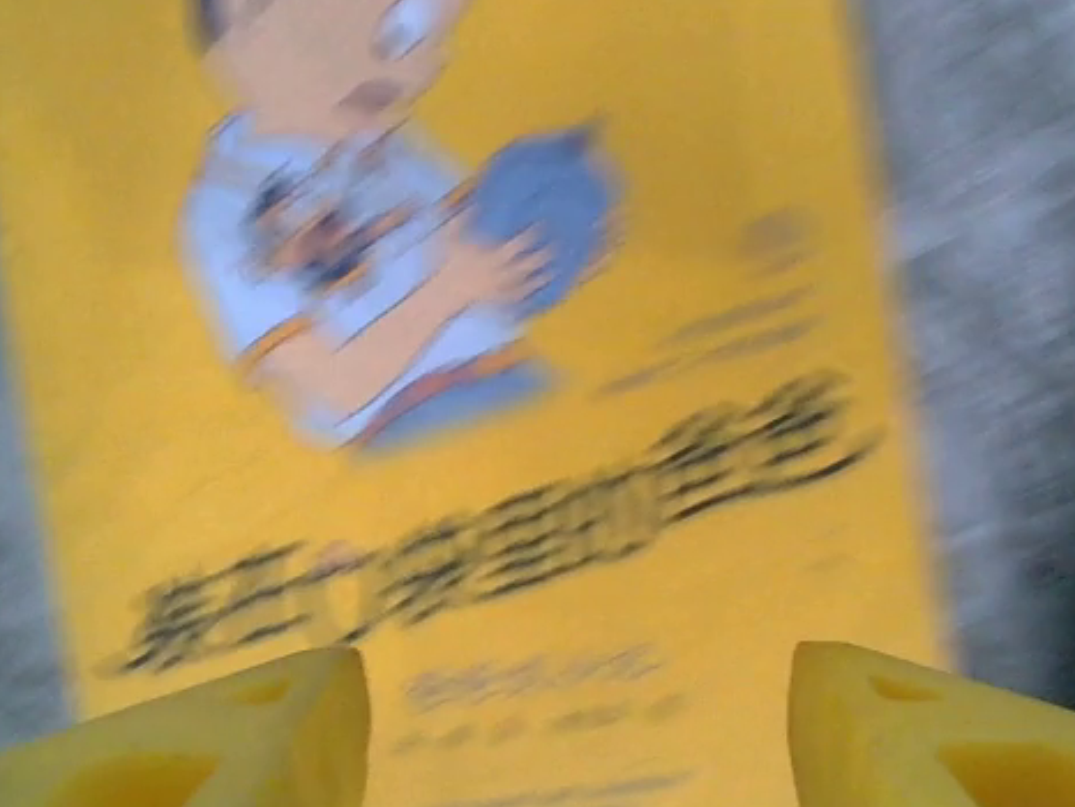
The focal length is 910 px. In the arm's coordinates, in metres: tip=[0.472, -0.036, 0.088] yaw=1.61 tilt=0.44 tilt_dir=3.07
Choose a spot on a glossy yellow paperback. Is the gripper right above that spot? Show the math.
Glossy yellow paperback: pixel (430, 187)
Going straight down, the gripper lands at: (557, 564)
Gap right in the image ~ -0.021 m
Gap up in the image ~ 0.063 m
Image right, in the arm's axes = (cos(yaw), sin(yaw)) = (cos(1.61), sin(1.61)) = (-0.039, 0.999)
Image up, in the arm's axes = (-sin(yaw), cos(yaw)) = (-0.999, -0.039)
Move = gap right * image right + gap up * image up = -0.021 * (-0.039, 0.999) + 0.063 * (-0.999, -0.039) = (-0.062, -0.023) m
Goal = tip + move = (0.472, -0.036) + (-0.062, -0.023) = (0.410, -0.059) m
Length of the move = sqrt((-0.062)**2 + (-0.023)**2) = 0.066 m
Lined up (within 0.02 m)? 0.066 >= 0.02, so no
